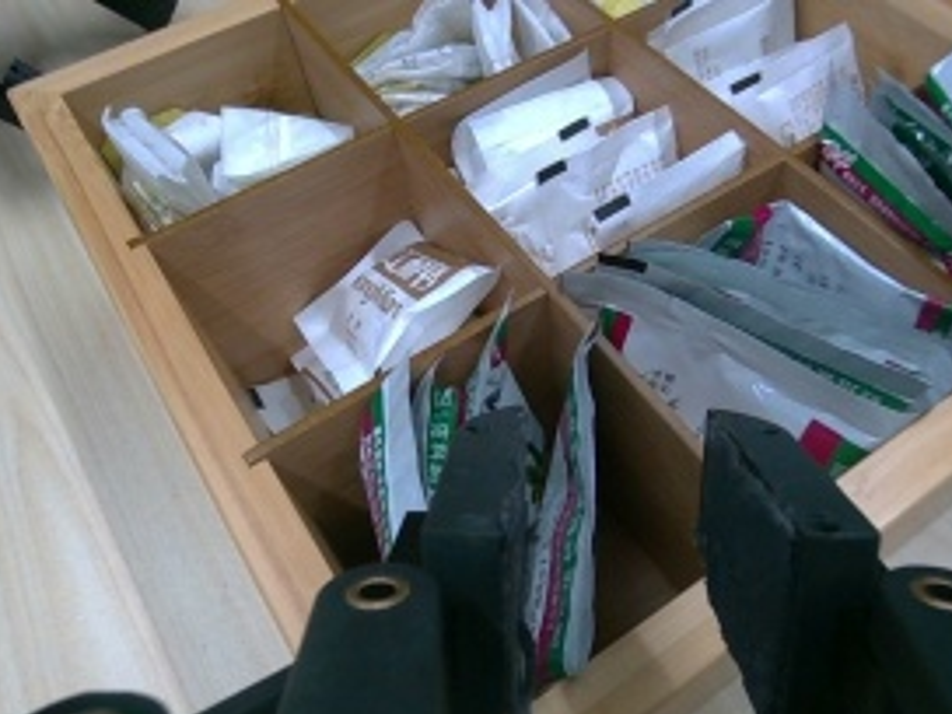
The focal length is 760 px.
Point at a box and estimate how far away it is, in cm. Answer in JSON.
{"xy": [211, 281], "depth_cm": 19.5}
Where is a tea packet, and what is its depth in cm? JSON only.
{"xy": [411, 288], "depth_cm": 18.7}
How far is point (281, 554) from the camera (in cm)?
13.5
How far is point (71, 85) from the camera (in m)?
0.206
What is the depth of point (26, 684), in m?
0.198
